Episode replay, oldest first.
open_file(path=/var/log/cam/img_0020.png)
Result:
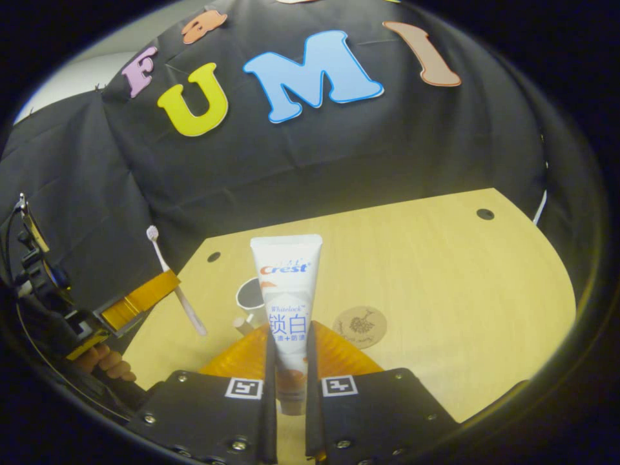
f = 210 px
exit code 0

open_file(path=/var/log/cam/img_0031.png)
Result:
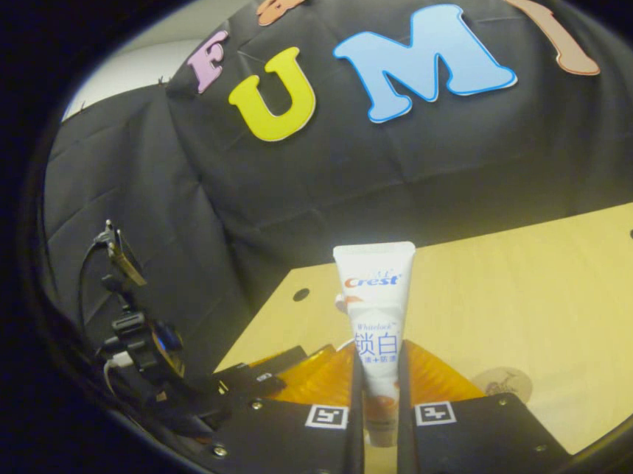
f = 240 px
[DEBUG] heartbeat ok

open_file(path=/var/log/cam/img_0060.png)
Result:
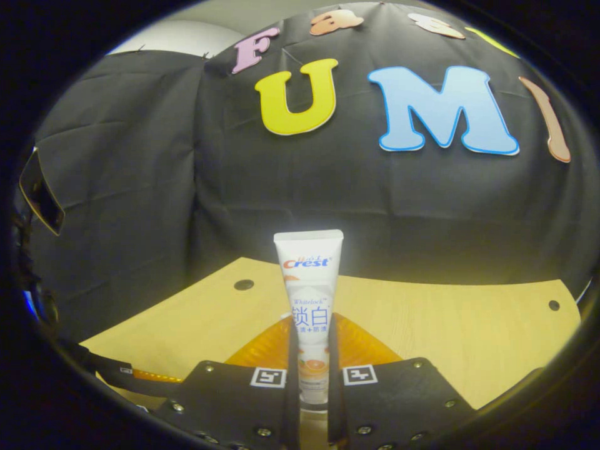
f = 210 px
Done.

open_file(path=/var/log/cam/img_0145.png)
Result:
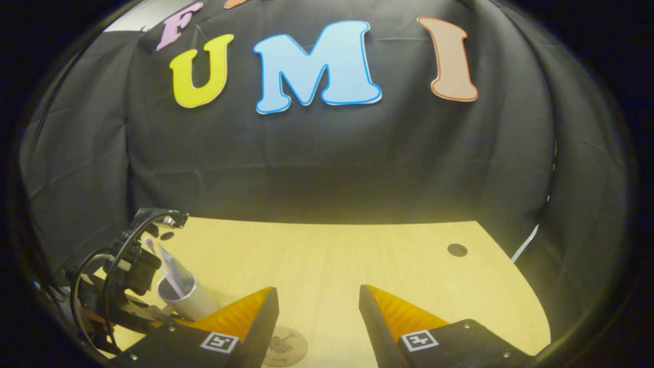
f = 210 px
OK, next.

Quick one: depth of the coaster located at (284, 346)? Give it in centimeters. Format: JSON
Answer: {"estimate_cm": 22.8}
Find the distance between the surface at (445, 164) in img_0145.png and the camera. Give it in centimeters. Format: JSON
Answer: {"estimate_cm": 50.1}
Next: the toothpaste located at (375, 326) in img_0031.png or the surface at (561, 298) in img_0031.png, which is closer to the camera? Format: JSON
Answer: {"estimate": "toothpaste located at (375, 326) in img_0031.png"}
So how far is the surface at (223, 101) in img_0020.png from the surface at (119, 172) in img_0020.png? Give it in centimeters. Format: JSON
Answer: {"estimate_cm": 70.4}
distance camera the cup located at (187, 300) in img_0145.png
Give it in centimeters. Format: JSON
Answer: {"estimate_cm": 20.7}
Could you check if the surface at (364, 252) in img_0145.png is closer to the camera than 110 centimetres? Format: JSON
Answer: {"estimate": true}
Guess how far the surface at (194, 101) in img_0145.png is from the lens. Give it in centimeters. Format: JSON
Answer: {"estimate_cm": 62.0}
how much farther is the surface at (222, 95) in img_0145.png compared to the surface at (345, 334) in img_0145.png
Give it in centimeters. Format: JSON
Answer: {"estimate_cm": 34.8}
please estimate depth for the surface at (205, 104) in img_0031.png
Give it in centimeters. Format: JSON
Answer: {"estimate_cm": 76.9}
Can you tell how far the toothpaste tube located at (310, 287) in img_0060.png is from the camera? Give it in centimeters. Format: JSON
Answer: {"estimate_cm": 10.9}
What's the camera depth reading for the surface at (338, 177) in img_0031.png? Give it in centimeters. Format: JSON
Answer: {"estimate_cm": 68.4}
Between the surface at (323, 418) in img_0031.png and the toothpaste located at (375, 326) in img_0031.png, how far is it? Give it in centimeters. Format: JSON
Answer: {"estimate_cm": 6.1}
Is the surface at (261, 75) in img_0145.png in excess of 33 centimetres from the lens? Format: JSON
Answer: {"estimate": true}
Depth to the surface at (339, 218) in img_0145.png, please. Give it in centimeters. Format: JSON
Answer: {"estimate_cm": 62.9}
